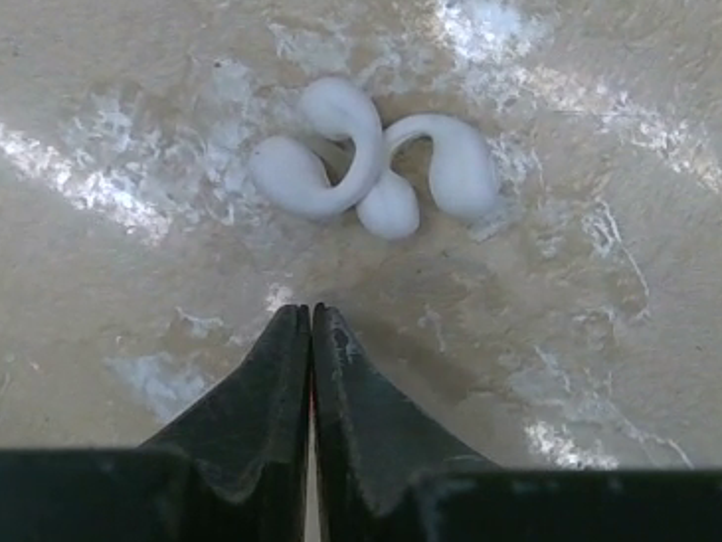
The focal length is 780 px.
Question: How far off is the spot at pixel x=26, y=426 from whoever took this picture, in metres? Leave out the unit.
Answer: 0.174

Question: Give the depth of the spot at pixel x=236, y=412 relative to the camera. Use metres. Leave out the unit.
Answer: 0.092

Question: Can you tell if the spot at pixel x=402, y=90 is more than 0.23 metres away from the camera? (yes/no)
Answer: No.

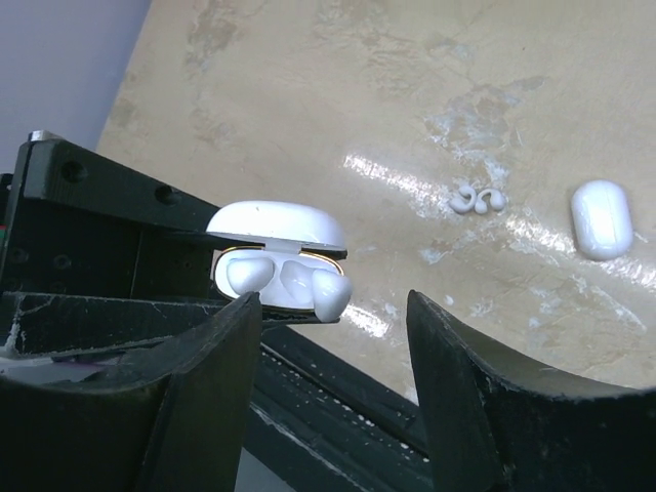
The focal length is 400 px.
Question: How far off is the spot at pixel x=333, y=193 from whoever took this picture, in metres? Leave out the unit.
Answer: 0.455

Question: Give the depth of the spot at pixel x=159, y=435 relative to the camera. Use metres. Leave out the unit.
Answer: 0.065

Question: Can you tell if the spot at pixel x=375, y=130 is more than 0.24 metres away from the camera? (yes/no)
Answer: Yes.

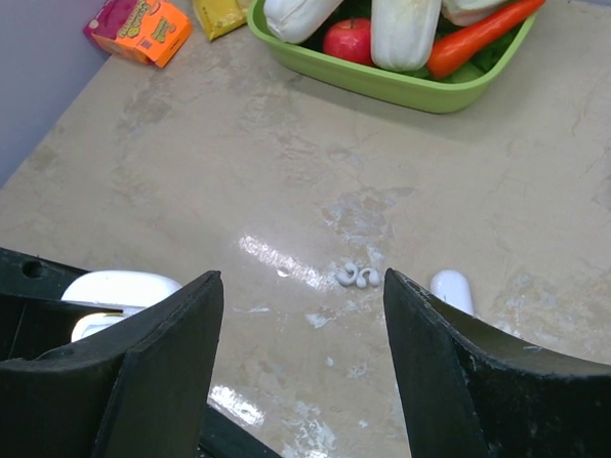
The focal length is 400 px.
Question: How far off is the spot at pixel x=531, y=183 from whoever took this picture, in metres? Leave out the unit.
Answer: 0.472

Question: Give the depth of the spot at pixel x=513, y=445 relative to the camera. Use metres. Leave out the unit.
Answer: 0.060

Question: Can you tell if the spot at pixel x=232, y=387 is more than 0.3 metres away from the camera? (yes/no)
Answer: Yes.

